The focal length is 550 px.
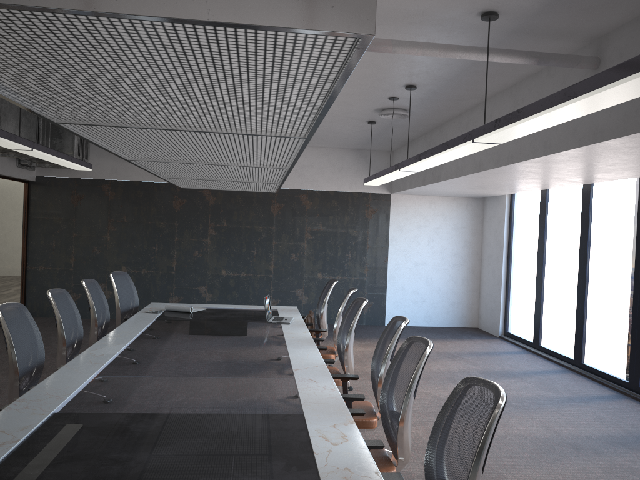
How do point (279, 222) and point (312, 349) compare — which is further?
point (279, 222)

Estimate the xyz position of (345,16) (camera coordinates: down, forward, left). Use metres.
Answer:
(-0.56, 1.40, -0.06)

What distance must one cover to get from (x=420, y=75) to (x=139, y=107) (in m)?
3.59

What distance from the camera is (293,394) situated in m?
3.51

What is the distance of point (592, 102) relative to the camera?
2.63 meters

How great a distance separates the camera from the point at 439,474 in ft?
7.99

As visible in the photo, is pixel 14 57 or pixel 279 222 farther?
pixel 279 222

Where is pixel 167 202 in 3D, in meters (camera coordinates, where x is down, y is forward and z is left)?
(-0.69, 10.18, 2.81)

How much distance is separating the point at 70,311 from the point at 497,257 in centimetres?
755

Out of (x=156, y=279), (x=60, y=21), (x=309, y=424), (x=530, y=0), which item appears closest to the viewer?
(x=60, y=21)

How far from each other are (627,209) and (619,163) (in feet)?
6.03

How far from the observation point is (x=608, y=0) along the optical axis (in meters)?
3.58

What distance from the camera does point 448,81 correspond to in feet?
18.4

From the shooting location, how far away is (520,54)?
413cm

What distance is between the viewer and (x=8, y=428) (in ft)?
8.96

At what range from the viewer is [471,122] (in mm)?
6729

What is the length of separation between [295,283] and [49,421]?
7.68 metres

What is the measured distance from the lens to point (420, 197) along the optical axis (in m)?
10.7

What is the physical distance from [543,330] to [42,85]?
8.14m

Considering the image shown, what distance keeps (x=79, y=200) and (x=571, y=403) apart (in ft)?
27.9

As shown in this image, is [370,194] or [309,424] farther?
[370,194]

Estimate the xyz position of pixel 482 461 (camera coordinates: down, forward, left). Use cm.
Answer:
(86, 214, -63)

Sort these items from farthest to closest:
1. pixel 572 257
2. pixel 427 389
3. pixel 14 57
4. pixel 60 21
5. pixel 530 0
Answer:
pixel 572 257 → pixel 427 389 → pixel 530 0 → pixel 14 57 → pixel 60 21
